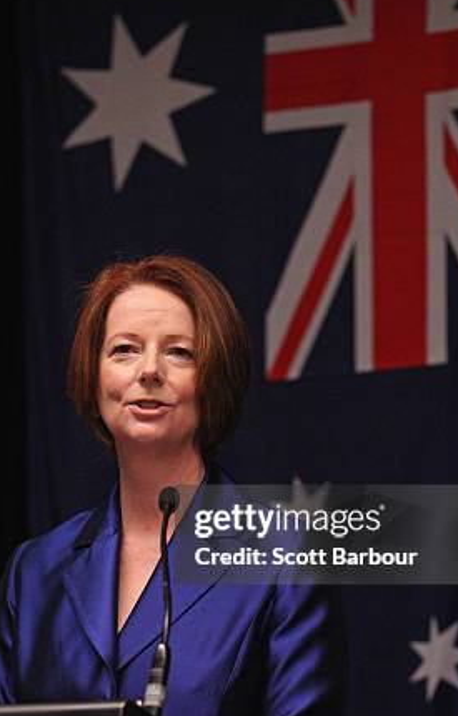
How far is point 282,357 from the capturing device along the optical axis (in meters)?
9.09

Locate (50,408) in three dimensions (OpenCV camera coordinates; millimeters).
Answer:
(-451, 128, 9409)

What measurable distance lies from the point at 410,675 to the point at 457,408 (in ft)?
2.08

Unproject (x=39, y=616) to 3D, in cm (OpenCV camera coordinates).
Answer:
(-25, 35, 498)

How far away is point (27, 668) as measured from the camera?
193 inches

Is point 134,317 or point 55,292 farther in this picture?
point 55,292

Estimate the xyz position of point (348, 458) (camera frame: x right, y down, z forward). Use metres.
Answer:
(0.29, 0.24, 8.88)

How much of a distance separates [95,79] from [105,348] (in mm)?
4615

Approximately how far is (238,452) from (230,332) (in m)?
3.95

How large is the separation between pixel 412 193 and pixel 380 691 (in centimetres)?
124

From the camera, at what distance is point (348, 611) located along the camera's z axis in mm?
8713

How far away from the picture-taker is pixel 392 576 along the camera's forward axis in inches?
351

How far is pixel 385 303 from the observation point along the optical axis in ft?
29.4

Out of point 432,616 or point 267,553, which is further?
point 432,616

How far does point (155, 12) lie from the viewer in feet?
31.6

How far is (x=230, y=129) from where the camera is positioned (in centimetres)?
941

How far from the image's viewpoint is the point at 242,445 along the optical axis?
356 inches

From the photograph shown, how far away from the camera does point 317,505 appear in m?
8.61

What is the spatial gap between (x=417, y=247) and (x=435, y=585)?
0.87 m

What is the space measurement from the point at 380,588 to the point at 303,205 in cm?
106
